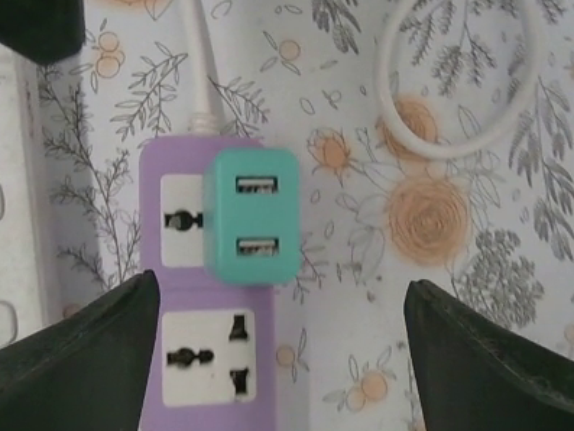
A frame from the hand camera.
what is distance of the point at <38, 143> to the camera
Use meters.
Estimated at 0.211 m.
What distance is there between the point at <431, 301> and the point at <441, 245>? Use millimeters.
About 141 mm, straight-line.
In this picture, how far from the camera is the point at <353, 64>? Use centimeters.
Approximately 25.6 cm.
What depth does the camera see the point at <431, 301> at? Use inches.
About 4.9 in from the camera.
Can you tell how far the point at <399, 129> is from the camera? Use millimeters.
I'd estimate 245 mm.
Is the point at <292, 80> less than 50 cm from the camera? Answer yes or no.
Yes.
